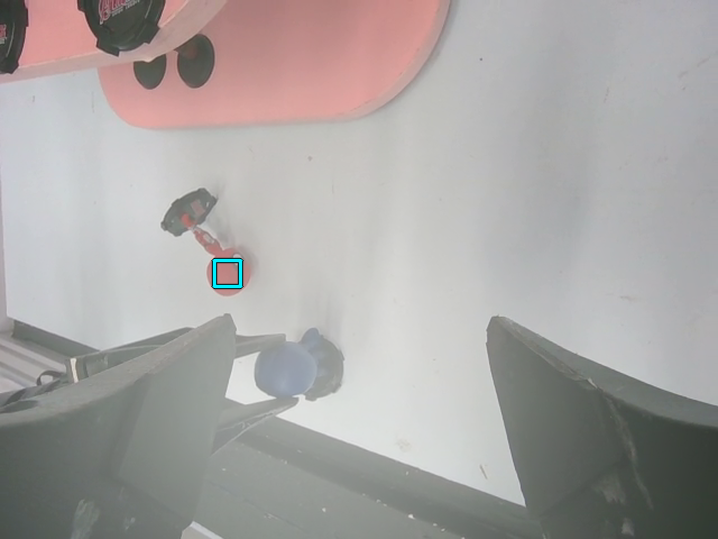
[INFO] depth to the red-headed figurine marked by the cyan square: 403 millimetres
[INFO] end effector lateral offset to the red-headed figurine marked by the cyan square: 125 millimetres left
